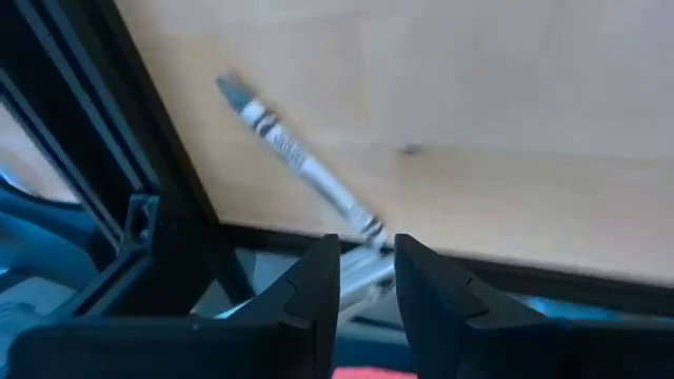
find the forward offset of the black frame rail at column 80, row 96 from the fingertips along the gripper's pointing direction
Projected onto the approach axis, the distance from the fingertips to the black frame rail at column 80, row 96 comes to 5.5 centimetres.
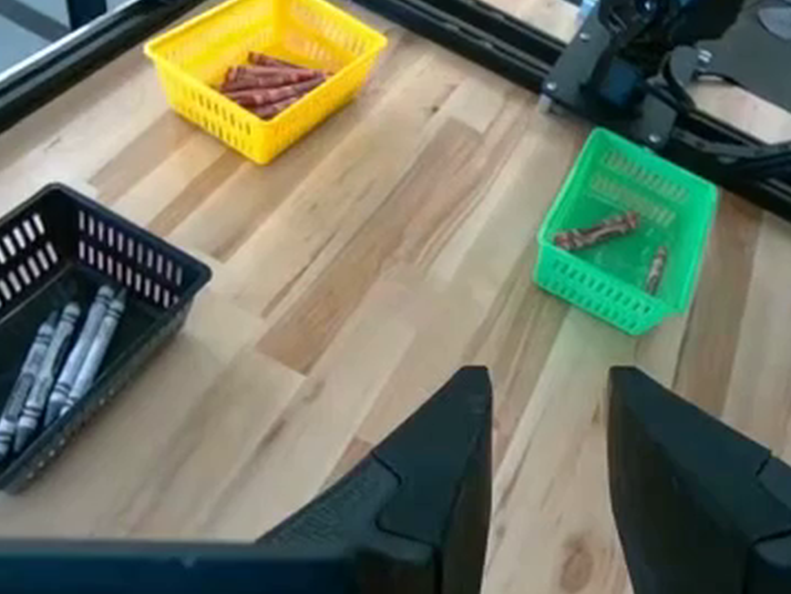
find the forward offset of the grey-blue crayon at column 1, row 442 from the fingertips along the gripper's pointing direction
Projected onto the approach axis, the distance from the fingertips to the grey-blue crayon at column 1, row 442 comes to 21.9 centimetres.
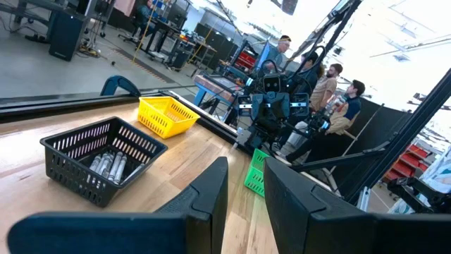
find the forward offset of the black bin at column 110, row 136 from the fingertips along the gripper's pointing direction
Projected onto the approach axis, the distance from the fingertips to the black bin at column 110, row 136 comes to 27.5 centimetres.
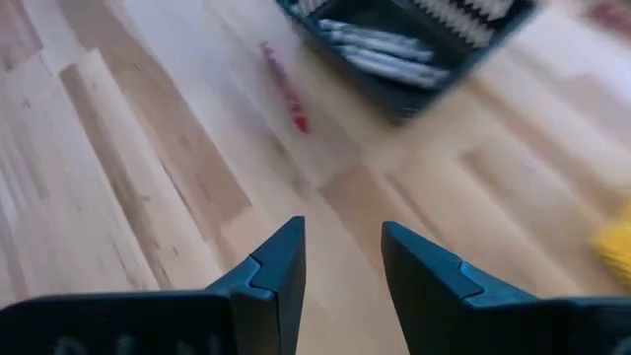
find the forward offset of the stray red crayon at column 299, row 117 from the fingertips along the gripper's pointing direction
Projected onto the approach axis, the distance from the fingertips to the stray red crayon at column 299, row 117 comes to 15.7 centimetres.
